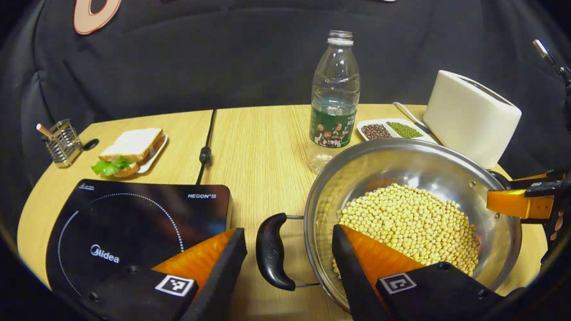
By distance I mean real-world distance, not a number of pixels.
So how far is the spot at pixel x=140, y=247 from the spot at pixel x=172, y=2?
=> ~0.613 meters
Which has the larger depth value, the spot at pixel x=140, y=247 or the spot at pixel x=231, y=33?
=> the spot at pixel x=231, y=33
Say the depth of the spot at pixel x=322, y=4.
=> ~0.365 meters
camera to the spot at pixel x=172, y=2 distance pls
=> ~0.317 meters
